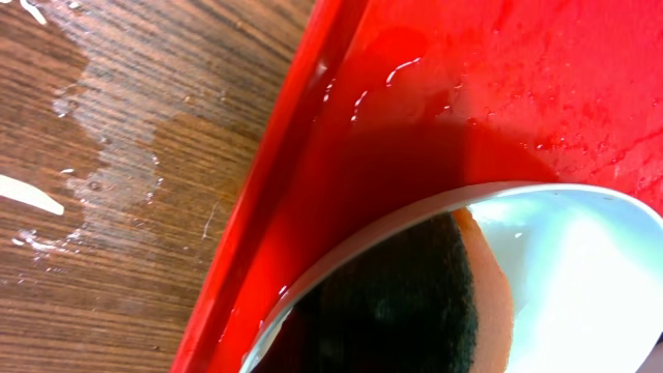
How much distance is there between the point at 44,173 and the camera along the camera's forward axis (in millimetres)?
79

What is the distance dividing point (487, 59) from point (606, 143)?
64 mm

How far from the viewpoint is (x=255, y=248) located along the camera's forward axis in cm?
10.1

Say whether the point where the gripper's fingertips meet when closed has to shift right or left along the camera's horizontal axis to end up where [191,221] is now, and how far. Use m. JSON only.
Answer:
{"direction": "left", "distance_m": 0.038}

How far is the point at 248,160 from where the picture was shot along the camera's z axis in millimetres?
90

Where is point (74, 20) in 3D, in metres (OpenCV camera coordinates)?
(-0.053, -0.034, 0.068)

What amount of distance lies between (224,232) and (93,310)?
1.75 inches

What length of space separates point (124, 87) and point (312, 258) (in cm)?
6.8

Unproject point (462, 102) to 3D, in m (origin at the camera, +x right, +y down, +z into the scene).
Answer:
(0.038, -0.025, 0.098)

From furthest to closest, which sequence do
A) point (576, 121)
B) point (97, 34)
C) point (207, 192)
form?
point (576, 121)
point (207, 192)
point (97, 34)

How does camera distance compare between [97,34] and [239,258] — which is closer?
[97,34]

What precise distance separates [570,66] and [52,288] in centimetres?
16.4

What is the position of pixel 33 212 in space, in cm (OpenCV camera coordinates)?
(-7.3, 0.6, 8.2)

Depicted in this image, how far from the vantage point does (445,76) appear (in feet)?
0.305

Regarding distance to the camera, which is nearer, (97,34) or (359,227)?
(97,34)

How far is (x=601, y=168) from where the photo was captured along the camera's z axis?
0.407ft

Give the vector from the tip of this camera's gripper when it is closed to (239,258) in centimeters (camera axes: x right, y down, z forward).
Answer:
(-2.7, -1.2, 0.6)

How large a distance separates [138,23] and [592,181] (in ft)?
0.506

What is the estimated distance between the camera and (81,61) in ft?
0.234

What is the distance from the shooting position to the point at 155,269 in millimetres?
97

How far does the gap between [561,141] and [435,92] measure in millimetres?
55

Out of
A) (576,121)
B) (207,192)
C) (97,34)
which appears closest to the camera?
(97,34)

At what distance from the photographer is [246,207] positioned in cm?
9.5

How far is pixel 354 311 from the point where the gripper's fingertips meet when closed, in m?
0.018

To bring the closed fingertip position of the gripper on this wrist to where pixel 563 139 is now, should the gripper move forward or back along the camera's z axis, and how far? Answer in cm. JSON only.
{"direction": "forward", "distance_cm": 1.8}

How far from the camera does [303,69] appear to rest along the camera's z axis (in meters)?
0.083

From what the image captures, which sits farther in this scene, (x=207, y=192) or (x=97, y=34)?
(x=207, y=192)
